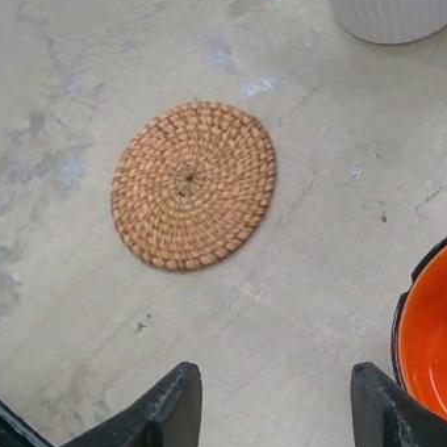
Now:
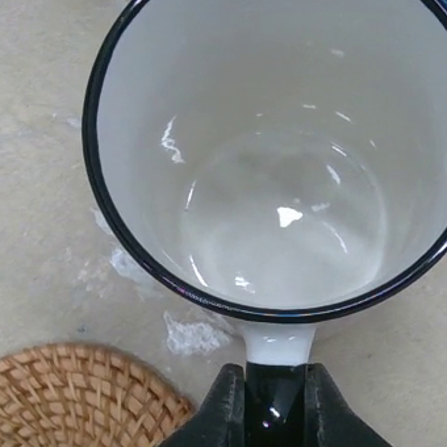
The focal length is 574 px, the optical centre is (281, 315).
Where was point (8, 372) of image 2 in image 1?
[157, 125]
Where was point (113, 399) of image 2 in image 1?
[213, 125]
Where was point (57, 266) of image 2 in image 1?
[179, 70]
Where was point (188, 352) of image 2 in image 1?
[254, 95]
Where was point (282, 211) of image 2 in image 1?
out of view
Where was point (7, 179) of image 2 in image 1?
[151, 34]
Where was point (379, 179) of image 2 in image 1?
out of view
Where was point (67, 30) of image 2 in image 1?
out of view
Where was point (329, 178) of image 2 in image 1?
out of view
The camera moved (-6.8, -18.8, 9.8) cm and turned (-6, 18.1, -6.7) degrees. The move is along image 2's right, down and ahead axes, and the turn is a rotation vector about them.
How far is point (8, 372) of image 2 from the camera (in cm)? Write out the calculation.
Match in image 1: (157, 125)
Lens distortion: small
Corrected for the turn = (157, 125) rotated by (6, -18.1, 6.7) degrees = (-33, -2)
Parallax in y = -2 - 372 = -374 px
Pixels from centre = -2 - 315 = -317 px
Depth = (focal length * move down - pixels from centre * move ahead) / parallax = (574 * (-18.8) - (-317) * 9.8) / (-374) = (-10791.2 - (-3106.6)) / (-374) = -7684.6 / (-374) = 20.5 cm
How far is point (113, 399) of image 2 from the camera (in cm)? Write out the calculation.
Match in image 1: (213, 125)
Lens distortion: small
Corrected for the turn = (213, 125) rotated by (6, -18.1, 6.7) degrees = (38, 15)
Parallax in y = 15 - 399 = -384 px
Pixels from centre = 15 - 315 = -300 px
Depth = (focal length * move down - pixels from centre * move ahead) / parallax = (574 * (-18.8) - (-300) * 9.8) / (-384) = (-10791.2 - (-2940)) / (-384) = -7851.2 / (-384) = 20.4 cm
